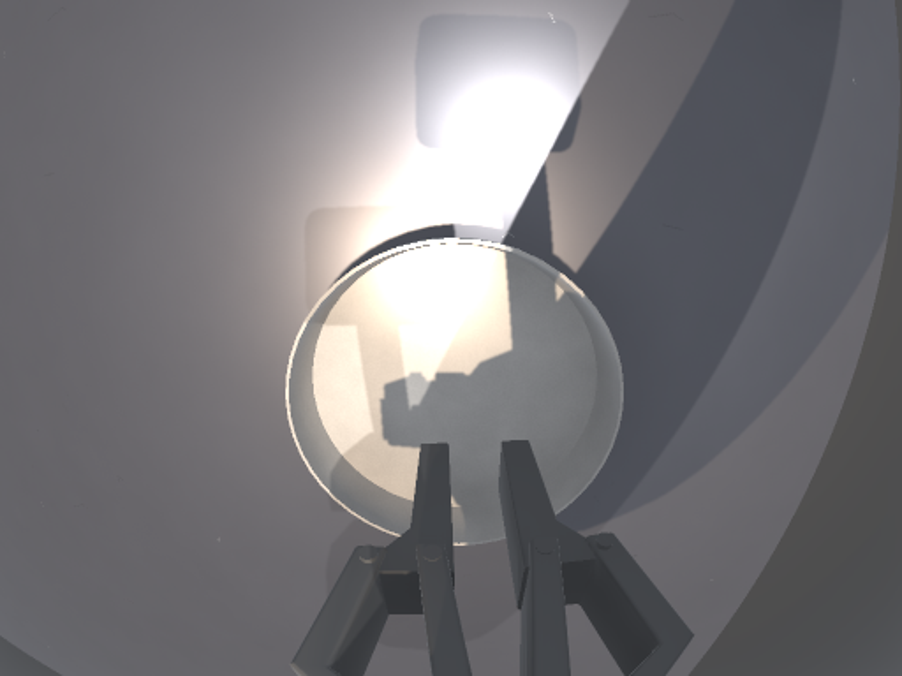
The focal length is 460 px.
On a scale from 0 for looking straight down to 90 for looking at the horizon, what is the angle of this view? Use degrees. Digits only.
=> 17
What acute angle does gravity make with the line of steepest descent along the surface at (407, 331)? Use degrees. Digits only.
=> 90
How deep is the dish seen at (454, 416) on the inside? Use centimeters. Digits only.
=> 2.3
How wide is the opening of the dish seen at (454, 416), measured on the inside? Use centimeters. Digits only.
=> 12.5
